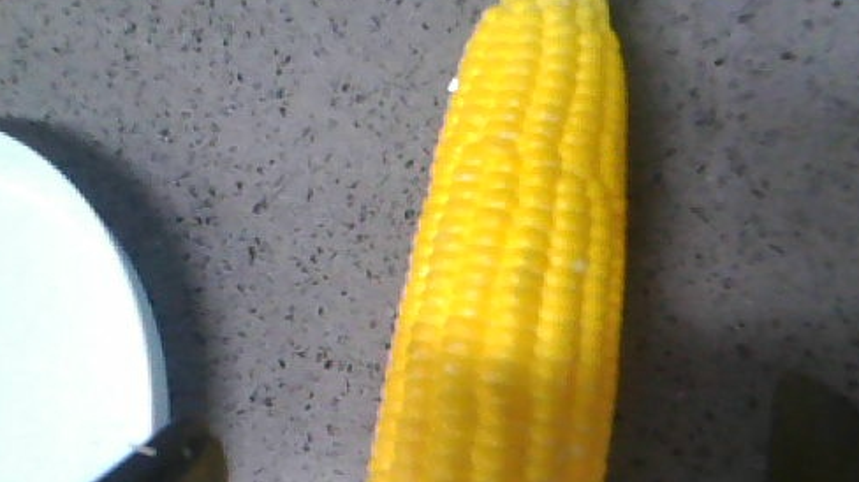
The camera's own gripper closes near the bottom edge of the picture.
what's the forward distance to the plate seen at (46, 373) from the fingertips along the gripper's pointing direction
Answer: That'd be 11.1 centimeters.
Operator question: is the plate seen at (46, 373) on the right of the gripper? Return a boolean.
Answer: False
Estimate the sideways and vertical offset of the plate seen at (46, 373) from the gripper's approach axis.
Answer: Shift 12.3 centimeters left and 4.7 centimeters down.
